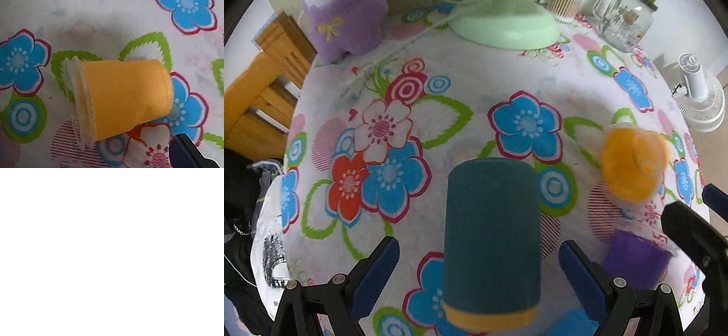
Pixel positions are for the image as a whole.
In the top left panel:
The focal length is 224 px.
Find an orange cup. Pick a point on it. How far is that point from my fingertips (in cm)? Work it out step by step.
Where the fingertips would meet: at (86, 136), depth ≈ 12.9 cm
Orange cup: at (122, 98), depth ≈ 15.9 cm
Ahead = object depth - fingertip depth = 15.9 - 12.9 = 3.0 cm
Right of the fingertips ≈ 2.6 cm
Down from the fingertips ≈ -1.9 cm
Total distance = √(ahead² + right² + down²) = √(3.0² + 2.6² + (-1.9)²) = 4.4 cm
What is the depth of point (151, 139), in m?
0.202
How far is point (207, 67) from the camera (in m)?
0.224
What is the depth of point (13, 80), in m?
0.239
